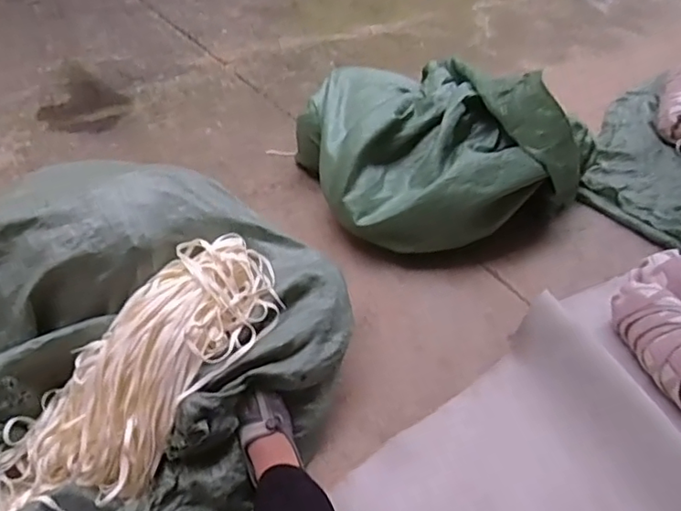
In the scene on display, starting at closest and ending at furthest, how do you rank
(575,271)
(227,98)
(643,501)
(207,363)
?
(207,363) → (643,501) → (575,271) → (227,98)

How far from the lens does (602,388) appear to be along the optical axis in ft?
3.461

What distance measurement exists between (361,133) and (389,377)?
21.71 inches

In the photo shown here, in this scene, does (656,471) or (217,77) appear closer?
(656,471)

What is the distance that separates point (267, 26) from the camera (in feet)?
7.852

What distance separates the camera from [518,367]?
1.108 m

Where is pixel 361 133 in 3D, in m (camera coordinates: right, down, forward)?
(0.047, -0.277, 1.312)

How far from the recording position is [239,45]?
2199mm

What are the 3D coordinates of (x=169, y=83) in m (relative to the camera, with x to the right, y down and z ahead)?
(-0.570, -0.573, 1.914)

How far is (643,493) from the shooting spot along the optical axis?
0.975m

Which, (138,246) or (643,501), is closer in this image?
(138,246)

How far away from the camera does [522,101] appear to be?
1331 millimetres

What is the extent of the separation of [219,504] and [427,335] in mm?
533

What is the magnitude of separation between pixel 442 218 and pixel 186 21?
1638mm

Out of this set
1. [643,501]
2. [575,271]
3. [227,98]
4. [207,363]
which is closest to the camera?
[207,363]

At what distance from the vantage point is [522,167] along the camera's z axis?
4.382ft

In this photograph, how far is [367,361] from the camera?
44.92 inches

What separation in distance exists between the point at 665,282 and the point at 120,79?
1691 mm

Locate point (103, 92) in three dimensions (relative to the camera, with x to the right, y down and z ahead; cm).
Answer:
(-75.0, -51.5, 181.8)

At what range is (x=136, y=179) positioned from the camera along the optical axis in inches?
35.27

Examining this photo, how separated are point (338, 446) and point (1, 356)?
54.7 centimetres

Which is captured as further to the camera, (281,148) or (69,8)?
(69,8)

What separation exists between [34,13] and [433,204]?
185.7 cm
